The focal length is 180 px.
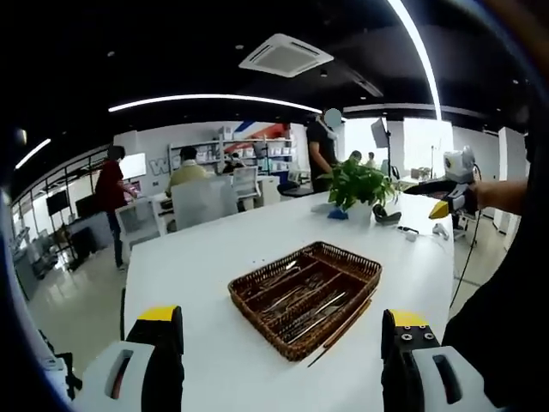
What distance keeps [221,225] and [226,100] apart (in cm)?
420.1

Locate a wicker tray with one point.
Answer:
(305, 296)

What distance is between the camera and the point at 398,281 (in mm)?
440

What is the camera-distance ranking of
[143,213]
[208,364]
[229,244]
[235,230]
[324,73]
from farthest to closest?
[324,73]
[143,213]
[235,230]
[229,244]
[208,364]

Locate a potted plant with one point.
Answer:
(359, 184)

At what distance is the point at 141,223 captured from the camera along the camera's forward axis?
142.4cm

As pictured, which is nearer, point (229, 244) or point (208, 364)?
point (208, 364)

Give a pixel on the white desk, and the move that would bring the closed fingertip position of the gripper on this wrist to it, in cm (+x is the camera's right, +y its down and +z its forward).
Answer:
(214, 257), offset (-26.3, 8.2, 52.0)

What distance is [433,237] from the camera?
662mm

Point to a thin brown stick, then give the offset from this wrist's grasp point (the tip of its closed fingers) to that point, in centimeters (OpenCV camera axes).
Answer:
[341, 330], offset (12.3, 17.9, 19.5)

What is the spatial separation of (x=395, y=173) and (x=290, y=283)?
3407 millimetres

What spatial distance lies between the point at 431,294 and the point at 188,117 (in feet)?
16.901

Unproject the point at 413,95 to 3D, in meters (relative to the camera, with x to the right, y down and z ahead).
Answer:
(3.057, -3.012, 2.678)

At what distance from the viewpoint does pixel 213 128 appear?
13.503ft

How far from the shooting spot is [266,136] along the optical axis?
5.079 metres

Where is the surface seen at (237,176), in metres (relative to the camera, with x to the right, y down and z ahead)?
(-0.765, -0.736, 2.783)

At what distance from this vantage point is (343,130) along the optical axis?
5038mm

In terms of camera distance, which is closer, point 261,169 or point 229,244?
point 229,244

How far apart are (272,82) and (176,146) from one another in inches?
109.57

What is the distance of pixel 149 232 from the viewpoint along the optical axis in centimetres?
145.7

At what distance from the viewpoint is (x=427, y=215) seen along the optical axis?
97.1 cm
